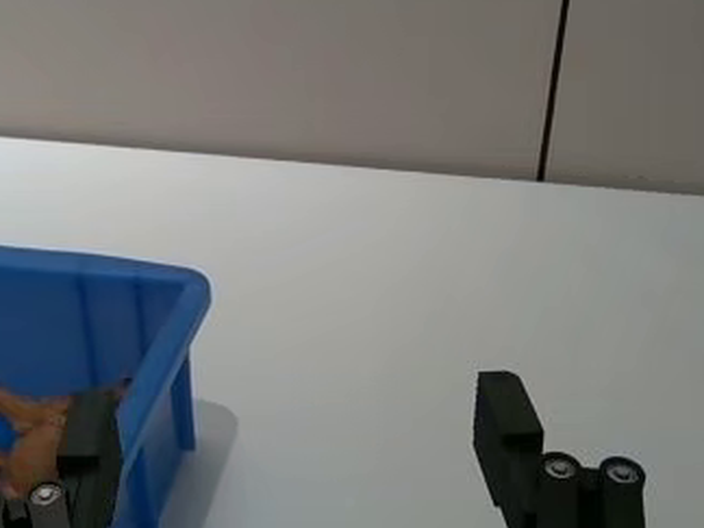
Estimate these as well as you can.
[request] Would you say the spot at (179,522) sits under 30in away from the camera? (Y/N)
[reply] Y.
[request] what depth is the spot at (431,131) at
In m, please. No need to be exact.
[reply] 0.56m.
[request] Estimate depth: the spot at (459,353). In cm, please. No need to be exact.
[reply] 41cm.
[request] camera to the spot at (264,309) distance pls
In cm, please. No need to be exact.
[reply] 43cm.
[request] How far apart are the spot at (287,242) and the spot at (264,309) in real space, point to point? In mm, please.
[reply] 66mm.
